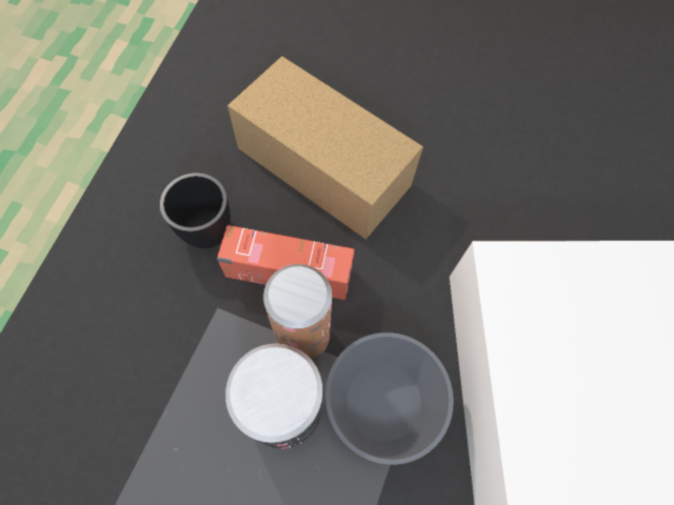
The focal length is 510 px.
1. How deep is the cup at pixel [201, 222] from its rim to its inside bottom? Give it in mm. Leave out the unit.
58
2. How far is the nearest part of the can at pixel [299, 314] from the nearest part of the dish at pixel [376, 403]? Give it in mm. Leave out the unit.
19
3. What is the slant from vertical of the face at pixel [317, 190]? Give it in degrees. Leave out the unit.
0
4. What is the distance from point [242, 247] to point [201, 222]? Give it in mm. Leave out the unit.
85
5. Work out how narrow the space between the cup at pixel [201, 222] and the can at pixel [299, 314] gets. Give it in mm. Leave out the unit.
101
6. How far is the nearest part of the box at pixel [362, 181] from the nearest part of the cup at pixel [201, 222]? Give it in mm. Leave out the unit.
69
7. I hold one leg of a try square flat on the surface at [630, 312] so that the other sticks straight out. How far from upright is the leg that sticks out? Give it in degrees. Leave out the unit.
0
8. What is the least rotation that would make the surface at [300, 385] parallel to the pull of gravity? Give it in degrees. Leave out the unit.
90
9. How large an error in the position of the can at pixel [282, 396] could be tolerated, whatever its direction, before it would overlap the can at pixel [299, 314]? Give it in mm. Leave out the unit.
8
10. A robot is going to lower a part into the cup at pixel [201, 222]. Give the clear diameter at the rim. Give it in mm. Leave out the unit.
58
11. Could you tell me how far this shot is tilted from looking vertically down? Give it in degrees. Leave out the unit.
23
